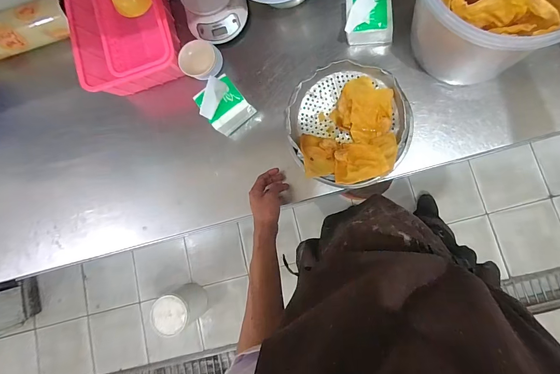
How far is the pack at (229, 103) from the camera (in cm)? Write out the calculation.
Edge pixels: (204, 88), (238, 129)
Physical size ≈ 12.2 cm
Size in the image = √((238 - 204)² + (129 - 88)²) = 53 px
Focal length ≈ 300 px
Distance = focal length × physical size / size in the image = 300 × 12.2 / 53 = 69.1 cm
